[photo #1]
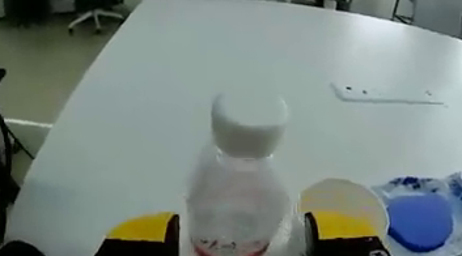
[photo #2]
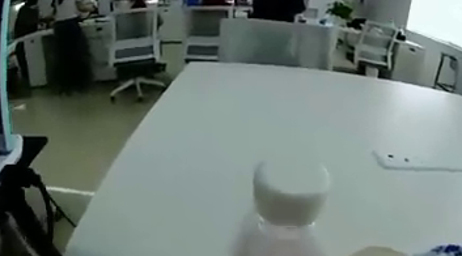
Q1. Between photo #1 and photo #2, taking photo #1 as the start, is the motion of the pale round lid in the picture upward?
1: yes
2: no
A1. 2

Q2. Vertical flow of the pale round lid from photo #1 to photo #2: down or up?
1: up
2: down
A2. 2

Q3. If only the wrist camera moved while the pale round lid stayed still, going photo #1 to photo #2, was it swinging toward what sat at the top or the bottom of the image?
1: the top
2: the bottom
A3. 1

